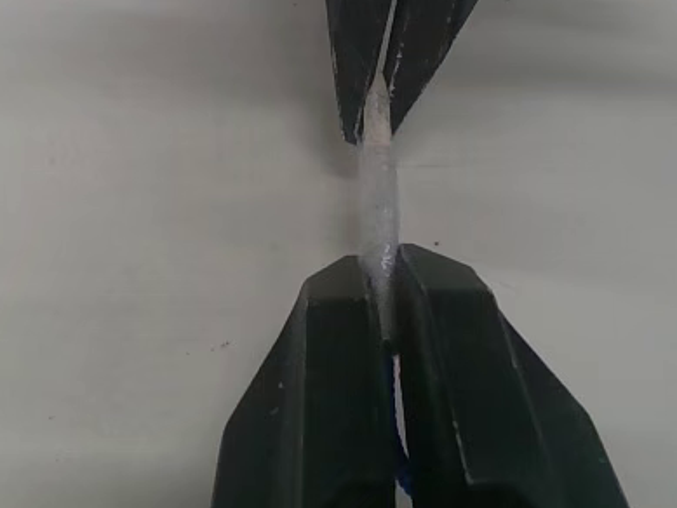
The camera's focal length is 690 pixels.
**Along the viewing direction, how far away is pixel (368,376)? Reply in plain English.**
Measured from the camera, pixel (368,376) is 6.8 centimetres away.

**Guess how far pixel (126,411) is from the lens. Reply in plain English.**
Pixel (126,411) has a depth from the camera of 10.5 centimetres.

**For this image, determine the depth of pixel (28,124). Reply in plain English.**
Measured from the camera, pixel (28,124) is 13.0 centimetres away.

